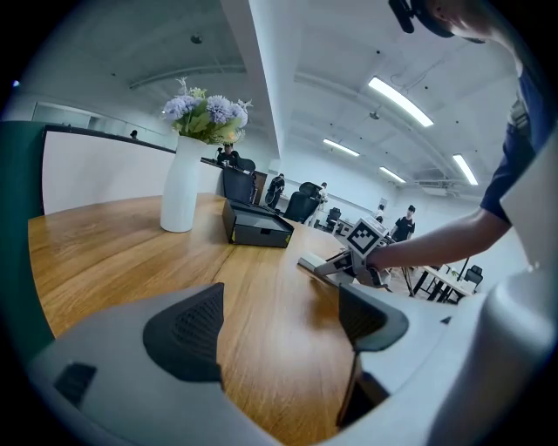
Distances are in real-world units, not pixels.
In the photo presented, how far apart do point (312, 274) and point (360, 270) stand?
125mm

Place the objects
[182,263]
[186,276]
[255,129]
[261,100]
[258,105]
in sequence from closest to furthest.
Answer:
[186,276] → [182,263] → [261,100] → [258,105] → [255,129]

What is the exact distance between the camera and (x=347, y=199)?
4.799 metres

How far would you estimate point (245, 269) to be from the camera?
0.267 meters

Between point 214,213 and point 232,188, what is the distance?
67.2 cm

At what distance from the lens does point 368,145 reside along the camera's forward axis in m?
3.504

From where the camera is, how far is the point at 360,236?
256 mm

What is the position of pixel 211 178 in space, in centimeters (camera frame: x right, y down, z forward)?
(-51.0, -32.6, 87.6)

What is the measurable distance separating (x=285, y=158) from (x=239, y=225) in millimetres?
4964

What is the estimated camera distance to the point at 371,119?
2386 millimetres

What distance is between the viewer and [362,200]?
188.23 inches

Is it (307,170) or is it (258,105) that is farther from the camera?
(307,170)

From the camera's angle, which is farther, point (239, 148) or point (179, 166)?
point (239, 148)

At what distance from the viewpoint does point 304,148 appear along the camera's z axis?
4512 millimetres

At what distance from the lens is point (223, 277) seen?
22.2 centimetres

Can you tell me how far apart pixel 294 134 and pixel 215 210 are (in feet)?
16.742

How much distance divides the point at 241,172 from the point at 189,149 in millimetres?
1029

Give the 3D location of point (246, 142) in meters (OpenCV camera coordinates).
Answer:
(-1.298, -3.014, 4.425)

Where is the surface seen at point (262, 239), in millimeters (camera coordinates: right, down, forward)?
(-54, 51, 390)

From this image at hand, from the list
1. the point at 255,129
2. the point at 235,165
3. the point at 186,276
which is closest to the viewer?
the point at 186,276

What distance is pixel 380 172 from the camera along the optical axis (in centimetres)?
435.6

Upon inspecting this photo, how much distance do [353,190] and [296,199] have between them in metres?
4.307

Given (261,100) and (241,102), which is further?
(261,100)
